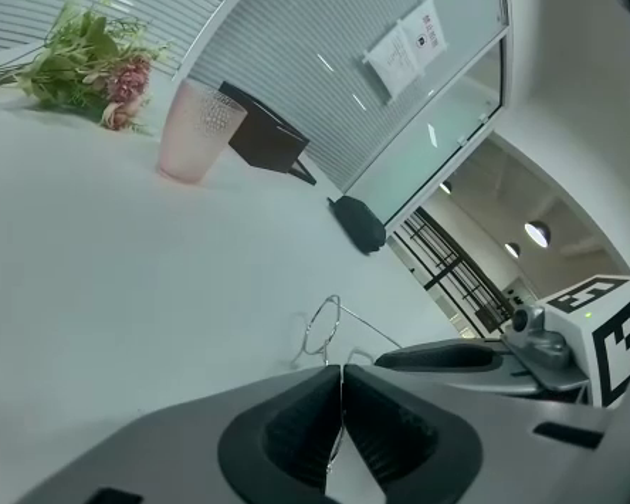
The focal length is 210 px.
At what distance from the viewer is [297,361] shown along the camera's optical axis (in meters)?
0.149

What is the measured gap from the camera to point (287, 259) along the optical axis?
243mm

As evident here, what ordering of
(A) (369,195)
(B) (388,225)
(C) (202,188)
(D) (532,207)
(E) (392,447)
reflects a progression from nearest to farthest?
(E) (392,447)
(C) (202,188)
(A) (369,195)
(B) (388,225)
(D) (532,207)

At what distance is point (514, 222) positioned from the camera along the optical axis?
3.300 metres

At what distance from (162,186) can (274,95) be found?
30.40 inches

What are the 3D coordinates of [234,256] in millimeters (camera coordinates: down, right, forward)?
(4, -73, 192)

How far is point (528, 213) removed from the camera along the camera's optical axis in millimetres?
2858

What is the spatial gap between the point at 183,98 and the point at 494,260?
6.143 metres

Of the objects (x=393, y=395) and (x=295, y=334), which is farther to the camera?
(x=295, y=334)

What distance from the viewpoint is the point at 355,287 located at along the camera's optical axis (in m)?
0.294

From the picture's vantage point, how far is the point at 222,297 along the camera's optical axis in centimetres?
15.2

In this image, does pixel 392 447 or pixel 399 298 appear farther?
pixel 399 298

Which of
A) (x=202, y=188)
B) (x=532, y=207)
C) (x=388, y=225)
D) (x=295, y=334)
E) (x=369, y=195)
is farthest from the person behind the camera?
(x=532, y=207)

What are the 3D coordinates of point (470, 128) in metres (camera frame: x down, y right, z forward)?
(-1.201, 1.431, 1.564)

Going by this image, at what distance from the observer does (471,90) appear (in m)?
1.198

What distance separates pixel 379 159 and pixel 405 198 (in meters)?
0.783

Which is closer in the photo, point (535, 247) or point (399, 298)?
point (399, 298)

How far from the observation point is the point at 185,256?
0.157 m

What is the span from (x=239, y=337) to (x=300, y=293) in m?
0.085

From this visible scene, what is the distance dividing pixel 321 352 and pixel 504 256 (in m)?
6.114

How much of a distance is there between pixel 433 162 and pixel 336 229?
5.964 ft

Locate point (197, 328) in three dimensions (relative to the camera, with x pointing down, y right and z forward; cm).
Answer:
(4.7, -7.5, 12.4)

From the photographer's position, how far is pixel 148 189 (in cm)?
17.7
